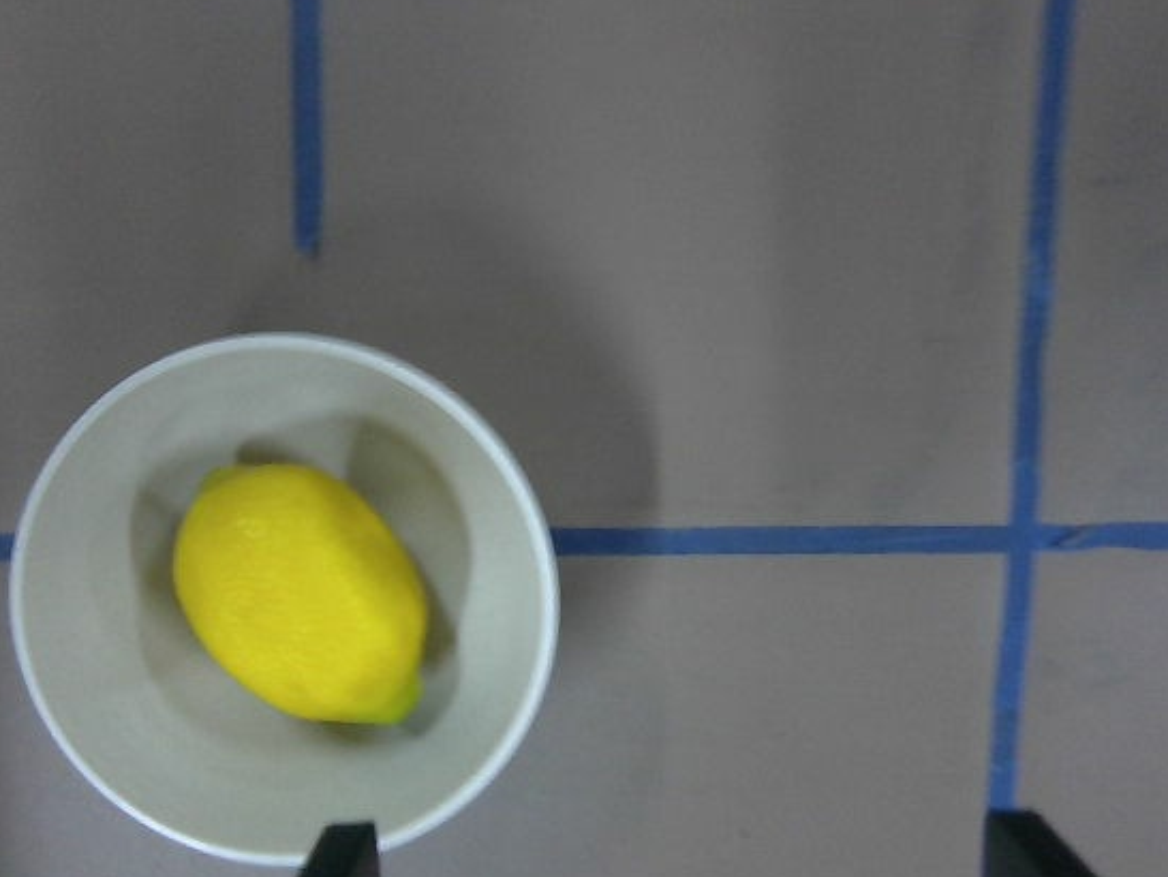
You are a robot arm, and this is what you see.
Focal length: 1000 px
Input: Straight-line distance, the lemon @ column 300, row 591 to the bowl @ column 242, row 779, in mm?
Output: 69 millimetres
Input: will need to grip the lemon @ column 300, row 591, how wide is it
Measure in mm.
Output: 73 millimetres
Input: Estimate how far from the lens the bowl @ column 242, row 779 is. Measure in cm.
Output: 31.1 centimetres
